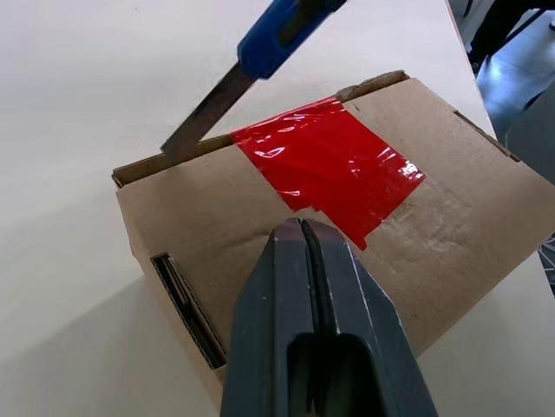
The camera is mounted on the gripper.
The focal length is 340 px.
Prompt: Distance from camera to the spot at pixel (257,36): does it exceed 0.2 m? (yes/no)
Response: No

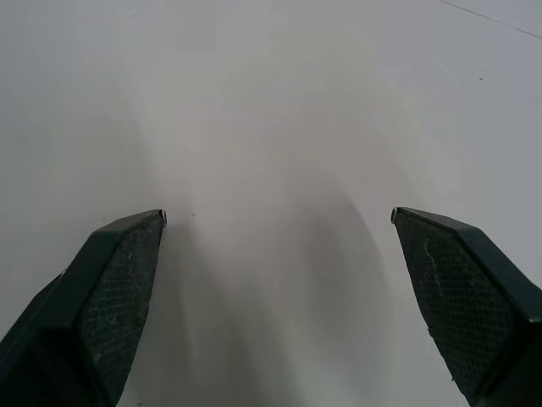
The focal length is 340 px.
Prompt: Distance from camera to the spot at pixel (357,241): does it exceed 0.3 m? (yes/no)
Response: No

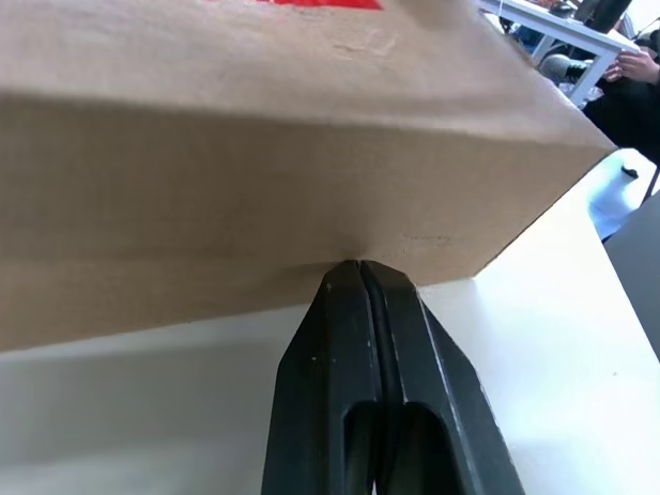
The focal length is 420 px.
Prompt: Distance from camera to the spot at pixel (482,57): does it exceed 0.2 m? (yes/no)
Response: No

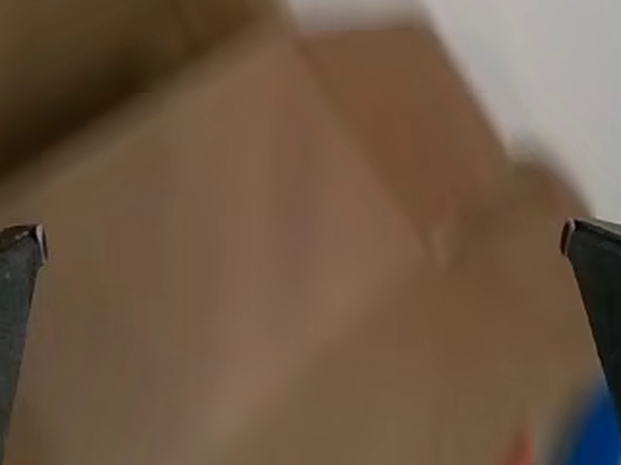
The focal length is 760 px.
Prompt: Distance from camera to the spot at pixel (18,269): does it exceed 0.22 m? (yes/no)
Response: No

